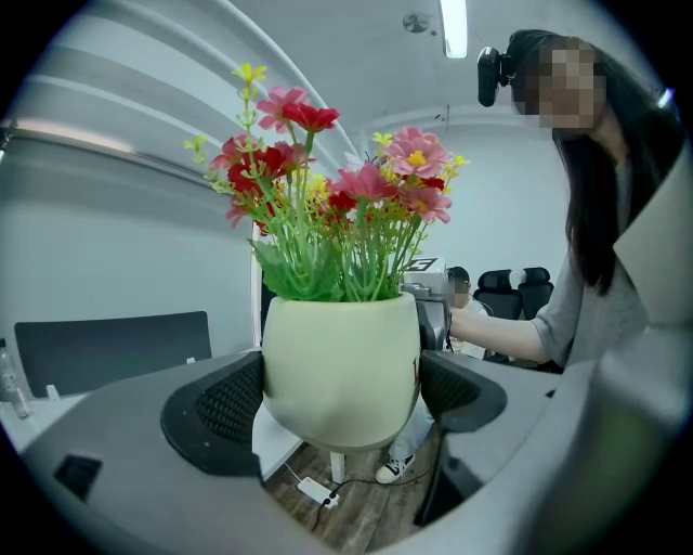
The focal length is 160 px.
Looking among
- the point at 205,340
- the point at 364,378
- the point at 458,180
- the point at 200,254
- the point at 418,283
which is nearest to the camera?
the point at 364,378

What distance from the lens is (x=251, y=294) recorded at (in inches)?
42.52

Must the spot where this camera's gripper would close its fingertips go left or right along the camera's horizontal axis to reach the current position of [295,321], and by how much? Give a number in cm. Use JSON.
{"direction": "left", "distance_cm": 2.9}

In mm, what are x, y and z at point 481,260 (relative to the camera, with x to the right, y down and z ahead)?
(1277, -149, 1300)

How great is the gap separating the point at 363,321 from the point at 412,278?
17.7cm

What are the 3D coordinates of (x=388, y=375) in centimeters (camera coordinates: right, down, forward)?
(1.8, 4.3, 6.3)

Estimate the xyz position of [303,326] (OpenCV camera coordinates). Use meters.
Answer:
(-0.017, 0.020, 0.063)

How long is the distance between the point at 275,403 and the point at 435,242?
67.55 inches

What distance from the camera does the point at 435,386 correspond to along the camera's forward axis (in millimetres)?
69

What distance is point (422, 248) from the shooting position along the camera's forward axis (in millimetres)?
1517

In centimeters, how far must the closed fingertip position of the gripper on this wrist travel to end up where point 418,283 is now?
14.4

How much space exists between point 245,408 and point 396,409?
0.074m

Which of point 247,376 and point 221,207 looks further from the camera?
point 221,207

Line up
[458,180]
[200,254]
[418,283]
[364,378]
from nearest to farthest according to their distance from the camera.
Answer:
[364,378], [418,283], [200,254], [458,180]

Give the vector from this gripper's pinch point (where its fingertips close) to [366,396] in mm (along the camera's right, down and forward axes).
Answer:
(0, -3, -50)

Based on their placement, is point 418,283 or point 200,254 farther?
point 200,254

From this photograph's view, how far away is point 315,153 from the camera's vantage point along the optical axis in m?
0.931

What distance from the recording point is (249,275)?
106.6cm

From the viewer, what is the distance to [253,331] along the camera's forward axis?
107.8cm

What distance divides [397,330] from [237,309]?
1196 millimetres

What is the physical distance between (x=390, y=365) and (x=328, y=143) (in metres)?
1.241

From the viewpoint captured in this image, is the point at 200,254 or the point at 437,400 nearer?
the point at 437,400

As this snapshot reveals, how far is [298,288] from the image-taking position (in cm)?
7.7

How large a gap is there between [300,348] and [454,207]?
6.156 feet

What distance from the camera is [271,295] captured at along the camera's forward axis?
0.743 meters

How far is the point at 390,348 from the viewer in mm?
65

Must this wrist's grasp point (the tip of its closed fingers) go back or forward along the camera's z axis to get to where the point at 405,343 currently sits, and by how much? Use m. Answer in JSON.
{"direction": "back", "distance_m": 0.039}
